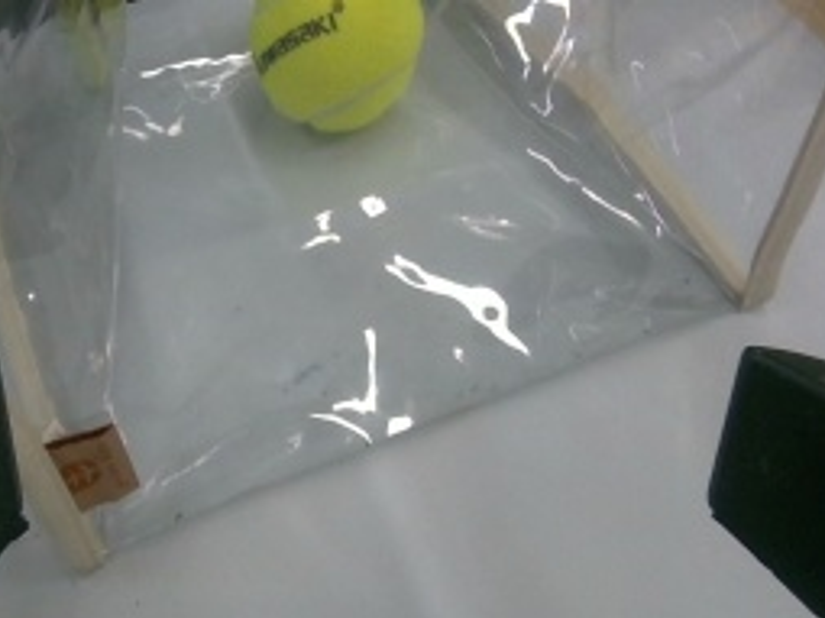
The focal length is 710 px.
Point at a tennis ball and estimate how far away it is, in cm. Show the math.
Location: (334, 46)
Edges: (257, 66), (412, 66)
Size in pixels = 412 - 257 = 155 px
Physical size ≈ 5.8 cm
Depth = focal length * physical size / size in pixels = 710 * 5.8 / 155 = 26.6 cm
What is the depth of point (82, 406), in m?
0.24
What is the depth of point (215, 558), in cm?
21.5
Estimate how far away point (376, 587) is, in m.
0.21
